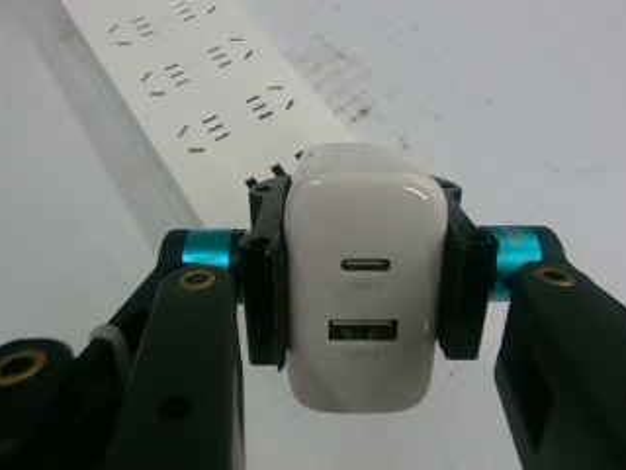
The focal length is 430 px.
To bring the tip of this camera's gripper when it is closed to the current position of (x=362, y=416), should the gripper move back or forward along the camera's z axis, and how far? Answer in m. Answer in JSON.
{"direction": "forward", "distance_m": 0.072}

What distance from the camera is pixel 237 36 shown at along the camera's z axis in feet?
0.782

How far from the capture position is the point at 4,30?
0.887 feet

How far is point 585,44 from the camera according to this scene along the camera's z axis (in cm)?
29.7

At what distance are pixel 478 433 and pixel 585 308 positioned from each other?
14.1 cm

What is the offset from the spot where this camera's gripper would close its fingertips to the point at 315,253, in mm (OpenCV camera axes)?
(-9, -2, -22)

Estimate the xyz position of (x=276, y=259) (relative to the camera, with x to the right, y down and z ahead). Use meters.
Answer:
(-0.007, 0.005, 0.085)

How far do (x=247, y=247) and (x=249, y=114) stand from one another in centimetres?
14.7

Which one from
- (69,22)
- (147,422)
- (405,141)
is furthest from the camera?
(69,22)

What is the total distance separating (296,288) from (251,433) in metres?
0.114

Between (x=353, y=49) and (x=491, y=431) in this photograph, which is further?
(x=353, y=49)

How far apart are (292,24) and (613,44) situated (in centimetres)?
22.9

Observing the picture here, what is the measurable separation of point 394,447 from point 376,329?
111 mm

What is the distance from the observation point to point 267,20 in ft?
0.947

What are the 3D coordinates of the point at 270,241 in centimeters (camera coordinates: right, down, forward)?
(-0.8, 0.1, 8.4)

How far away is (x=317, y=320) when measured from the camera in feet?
0.309

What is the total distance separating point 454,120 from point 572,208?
0.084m

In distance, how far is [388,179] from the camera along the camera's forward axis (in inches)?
3.40

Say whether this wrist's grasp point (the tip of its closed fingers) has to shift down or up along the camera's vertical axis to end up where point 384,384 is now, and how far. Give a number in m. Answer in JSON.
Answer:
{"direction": "down", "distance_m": 0.028}

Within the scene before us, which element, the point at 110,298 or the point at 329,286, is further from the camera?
the point at 110,298

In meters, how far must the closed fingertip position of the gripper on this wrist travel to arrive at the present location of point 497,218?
0.151

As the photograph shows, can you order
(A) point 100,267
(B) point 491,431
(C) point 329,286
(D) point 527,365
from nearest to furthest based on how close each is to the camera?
(D) point 527,365
(C) point 329,286
(B) point 491,431
(A) point 100,267

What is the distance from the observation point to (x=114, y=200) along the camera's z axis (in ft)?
0.729

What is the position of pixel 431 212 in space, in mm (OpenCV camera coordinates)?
(25, -5, 88)

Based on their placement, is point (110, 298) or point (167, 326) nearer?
point (167, 326)

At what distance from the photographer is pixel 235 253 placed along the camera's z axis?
9.1 centimetres

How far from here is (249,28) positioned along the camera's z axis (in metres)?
0.242
